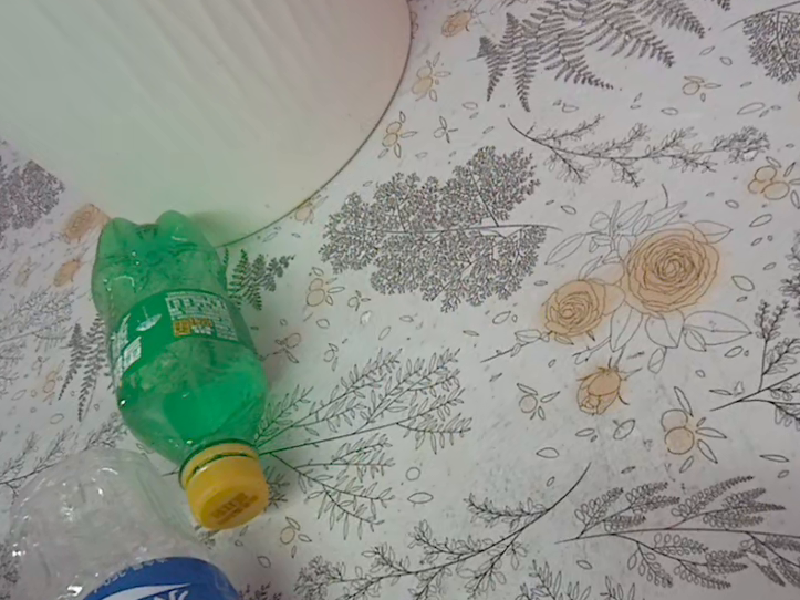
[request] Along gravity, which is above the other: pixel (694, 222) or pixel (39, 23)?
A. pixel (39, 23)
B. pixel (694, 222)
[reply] A
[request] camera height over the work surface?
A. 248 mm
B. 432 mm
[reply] A
